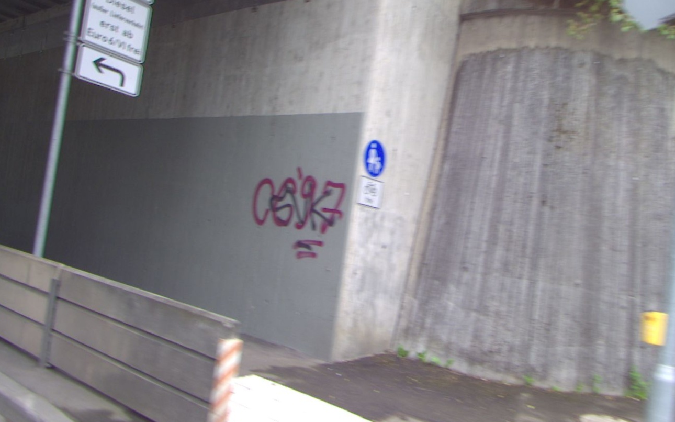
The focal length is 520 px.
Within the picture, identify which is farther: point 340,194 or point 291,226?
point 291,226

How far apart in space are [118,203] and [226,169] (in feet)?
8.44

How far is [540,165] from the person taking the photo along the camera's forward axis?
19.3 ft

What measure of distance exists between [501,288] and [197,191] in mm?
4244

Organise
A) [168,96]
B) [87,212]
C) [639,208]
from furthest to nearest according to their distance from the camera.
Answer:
[87,212] > [168,96] > [639,208]

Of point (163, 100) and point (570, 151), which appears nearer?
point (570, 151)

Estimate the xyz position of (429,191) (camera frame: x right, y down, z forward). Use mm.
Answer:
(1186, -239, 6544)

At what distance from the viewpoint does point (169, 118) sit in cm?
800

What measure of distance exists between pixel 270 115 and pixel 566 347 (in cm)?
437

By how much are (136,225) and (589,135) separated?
21.4 ft

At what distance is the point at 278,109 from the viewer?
648 cm

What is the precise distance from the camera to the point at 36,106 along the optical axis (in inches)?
434

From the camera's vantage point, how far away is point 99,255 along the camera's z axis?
8.80 meters

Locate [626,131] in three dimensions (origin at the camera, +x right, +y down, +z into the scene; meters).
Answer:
(3.45, -0.92, 5.84)

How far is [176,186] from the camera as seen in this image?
7697 millimetres

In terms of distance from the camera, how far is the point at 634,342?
5385 mm

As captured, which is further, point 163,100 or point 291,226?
point 163,100

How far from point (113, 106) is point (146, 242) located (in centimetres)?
250

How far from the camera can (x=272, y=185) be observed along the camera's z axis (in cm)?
641

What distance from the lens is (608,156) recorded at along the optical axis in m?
5.74

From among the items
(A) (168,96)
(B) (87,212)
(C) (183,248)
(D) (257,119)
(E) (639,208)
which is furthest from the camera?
(B) (87,212)

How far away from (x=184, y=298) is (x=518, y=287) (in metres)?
4.40

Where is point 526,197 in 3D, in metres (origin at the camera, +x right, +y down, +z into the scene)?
(2.22, -0.16, 5.84)
